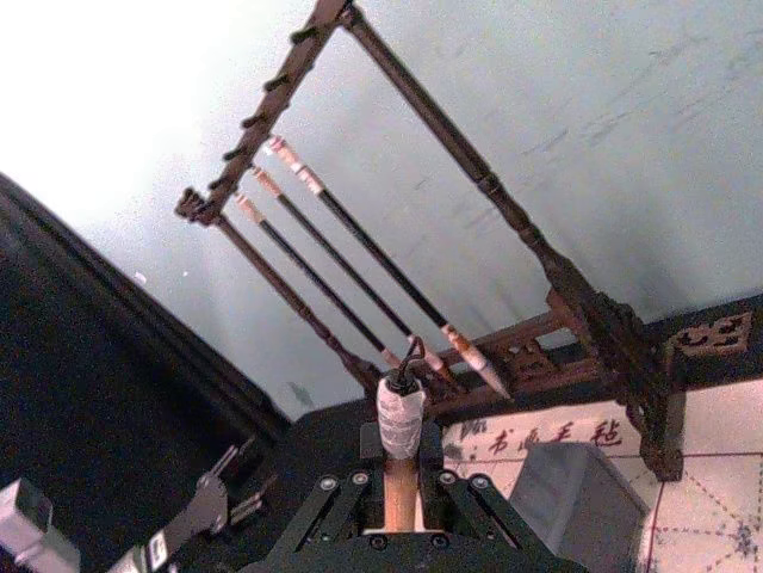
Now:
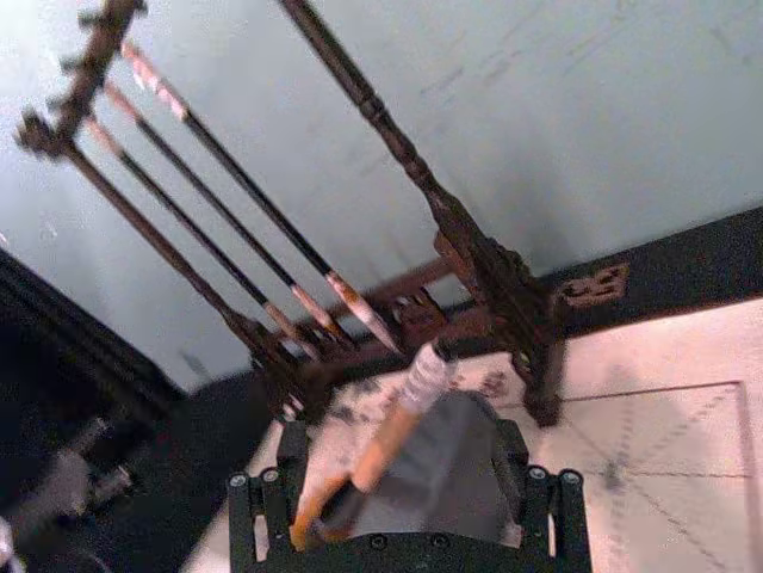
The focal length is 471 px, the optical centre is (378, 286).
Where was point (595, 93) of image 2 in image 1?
[707, 148]
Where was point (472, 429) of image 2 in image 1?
[591, 481]
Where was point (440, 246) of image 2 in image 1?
[553, 303]
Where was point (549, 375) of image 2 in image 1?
[667, 427]
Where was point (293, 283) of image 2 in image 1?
[410, 333]
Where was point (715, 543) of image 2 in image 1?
out of view
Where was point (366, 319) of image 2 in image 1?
[478, 366]
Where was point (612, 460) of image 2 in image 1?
[743, 522]
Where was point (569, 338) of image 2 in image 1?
[688, 390]
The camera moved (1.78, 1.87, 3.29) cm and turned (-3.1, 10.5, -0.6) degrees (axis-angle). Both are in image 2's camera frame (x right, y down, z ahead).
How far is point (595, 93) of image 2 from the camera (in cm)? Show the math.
In image 1: (707, 148)
Lens distortion: small
Corrected for the turn = (707, 148) rotated by (3.1, -10.5, 0.6) degrees = (597, 138)
Parallax in y = 138 - 93 = 45 px
Pixels from centre = 138 - 286 = -148 px
Depth = (focal length · move down - pixels from centre · move ahead) / parallax = (471 · 1.87 - (-148) · 3.29) / 45 = (880.77 - (-486.92)) / 45 = 1367.69 / 45 = 30.4 cm
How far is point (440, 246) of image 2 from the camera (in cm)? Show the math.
In image 1: (553, 303)
Lens distortion: small
Corrected for the turn = (553, 303) rotated by (3.1, -10.5, 0.6) degrees = (460, 279)
Parallax in y = 279 - 246 = 33 px
Pixels from centre = 279 - 286 = -7 px
Depth = (focal length · move down - pixels from centre · move ahead) / parallax = (471 · 1.87 - (-7) · 3.29) / 33 = (880.77 - (-23.03)) / 33 = 903.8 / 33 = 27.4 cm
